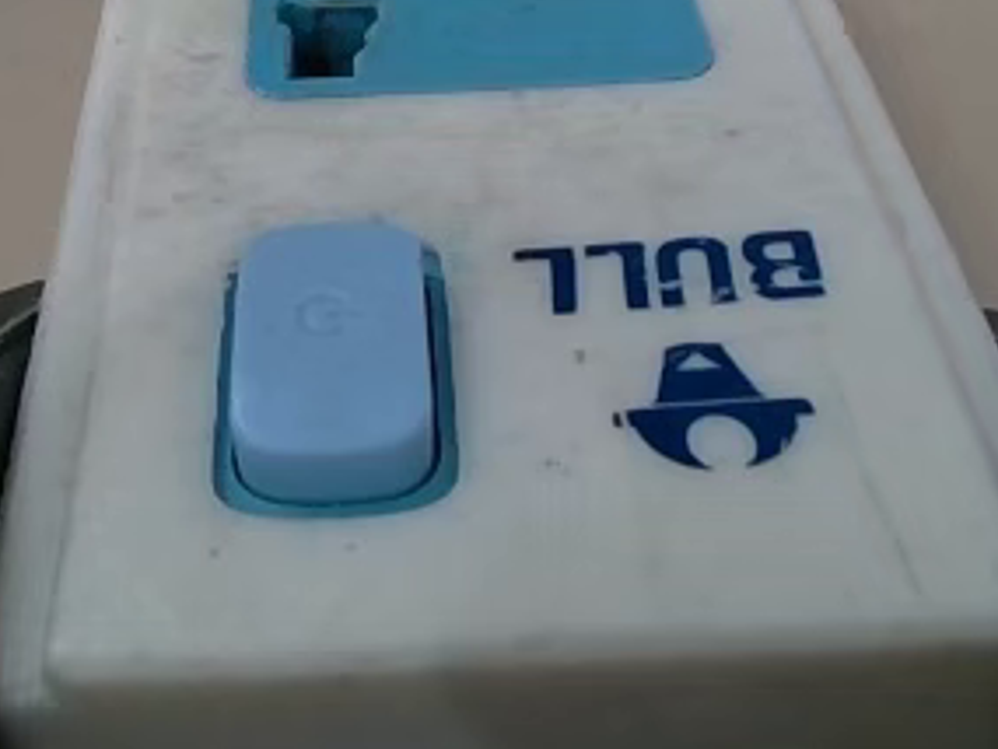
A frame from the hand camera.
Q1. To set a cup down right next to the light blue switch, which side of the image should it go on, left or right?
Options: left | right
A1. left

Q2. Seen from the camera, is the motion right or left when the hand shifts sideways from where the power strip is to where the light blue switch is?
Options: right | left
A2. left

